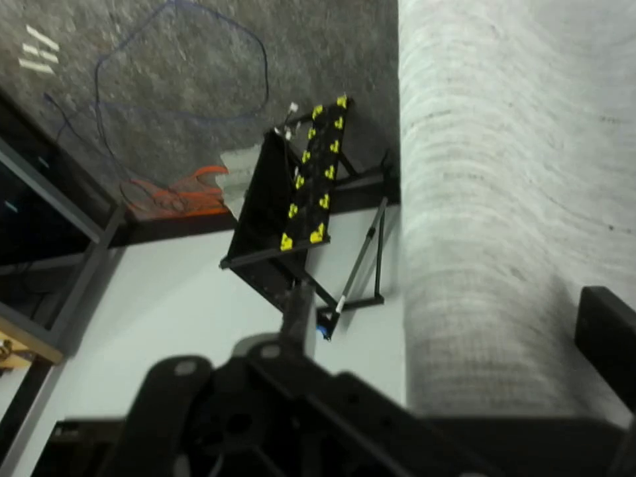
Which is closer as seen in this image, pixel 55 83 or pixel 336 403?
pixel 336 403

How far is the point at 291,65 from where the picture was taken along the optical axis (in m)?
1.696

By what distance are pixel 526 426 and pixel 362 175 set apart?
1.833 metres

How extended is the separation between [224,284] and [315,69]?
937 millimetres

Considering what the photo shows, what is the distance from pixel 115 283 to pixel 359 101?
54.84 inches

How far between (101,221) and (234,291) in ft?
2.780

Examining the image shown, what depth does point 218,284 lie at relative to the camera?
2064 mm

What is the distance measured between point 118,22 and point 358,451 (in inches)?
75.55

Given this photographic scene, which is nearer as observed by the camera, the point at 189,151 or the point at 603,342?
the point at 603,342

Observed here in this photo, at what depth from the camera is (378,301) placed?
1.700m

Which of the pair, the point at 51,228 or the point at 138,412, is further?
the point at 51,228

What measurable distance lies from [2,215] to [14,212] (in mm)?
53

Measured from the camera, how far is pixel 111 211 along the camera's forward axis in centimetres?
243.8

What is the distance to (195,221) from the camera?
2.359 m

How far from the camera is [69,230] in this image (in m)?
2.299

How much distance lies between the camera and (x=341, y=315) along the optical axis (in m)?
1.736

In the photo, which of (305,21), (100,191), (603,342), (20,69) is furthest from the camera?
(100,191)

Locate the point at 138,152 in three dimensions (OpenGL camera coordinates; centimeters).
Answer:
(-76.7, 36.9, -214.4)

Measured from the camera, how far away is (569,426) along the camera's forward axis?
8.9 centimetres

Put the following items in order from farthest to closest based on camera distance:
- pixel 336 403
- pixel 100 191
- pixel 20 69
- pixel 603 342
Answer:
pixel 100 191 > pixel 20 69 > pixel 603 342 > pixel 336 403

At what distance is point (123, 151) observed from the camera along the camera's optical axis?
2161 millimetres

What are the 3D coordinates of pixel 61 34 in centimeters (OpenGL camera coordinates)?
(-90.0, 72.0, -178.0)

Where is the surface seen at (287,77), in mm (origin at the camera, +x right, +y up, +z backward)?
(-105, 570, -1735)
